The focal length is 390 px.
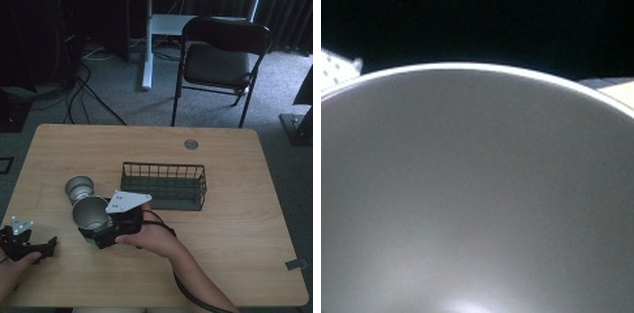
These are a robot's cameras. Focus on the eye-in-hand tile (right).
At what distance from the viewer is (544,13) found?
4.172 ft

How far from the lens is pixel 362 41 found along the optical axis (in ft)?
3.343

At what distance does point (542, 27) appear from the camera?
129.5cm

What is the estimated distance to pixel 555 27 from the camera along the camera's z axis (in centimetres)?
131.8

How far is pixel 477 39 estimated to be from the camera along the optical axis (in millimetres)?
1205

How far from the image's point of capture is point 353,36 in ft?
3.272

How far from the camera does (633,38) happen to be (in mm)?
1494

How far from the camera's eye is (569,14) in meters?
1.316

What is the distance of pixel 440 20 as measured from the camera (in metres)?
1.114
